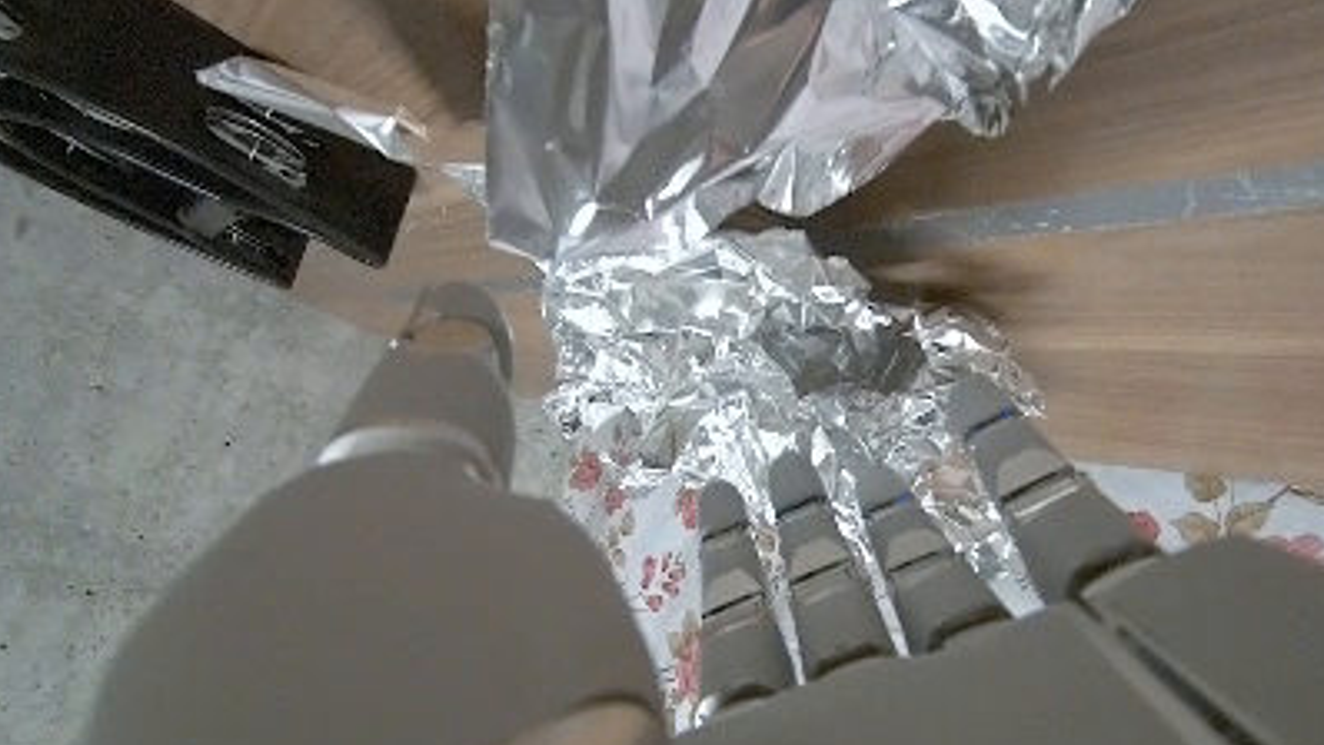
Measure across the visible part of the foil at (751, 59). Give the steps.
Actual size ≈ 11.4 cm
Opposite edges: (490, 59), (1072, 59)
Apparent size = 1072 - 490 = 582 px
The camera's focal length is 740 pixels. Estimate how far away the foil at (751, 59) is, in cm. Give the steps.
Depth = focal length · actual size / apparent size = 740 · 11.4 / 582 = 14.5 cm
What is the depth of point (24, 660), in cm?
66.6
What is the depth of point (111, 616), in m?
0.706
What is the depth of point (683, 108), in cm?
15.9
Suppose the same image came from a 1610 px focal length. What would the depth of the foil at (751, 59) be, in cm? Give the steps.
Depth = focal length · actual size / apparent size = 1610 · 11.4 / 582 = 31.5 cm
